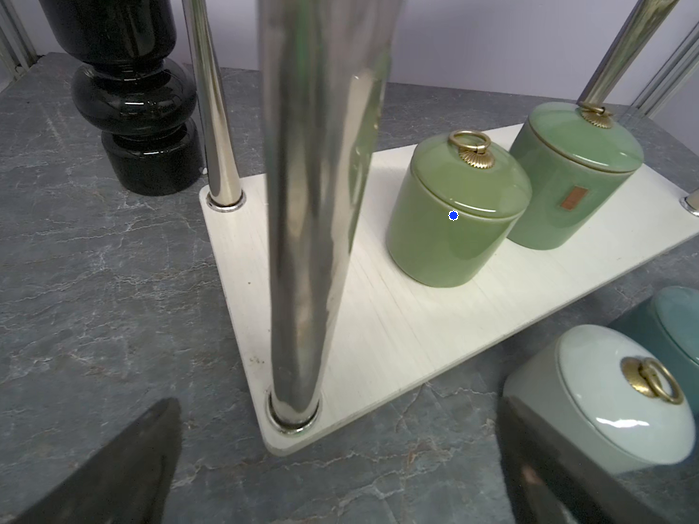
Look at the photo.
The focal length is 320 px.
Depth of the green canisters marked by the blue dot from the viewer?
0.182 metres
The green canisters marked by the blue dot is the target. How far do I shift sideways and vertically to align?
0.069 metres to the right, 0.015 metres up
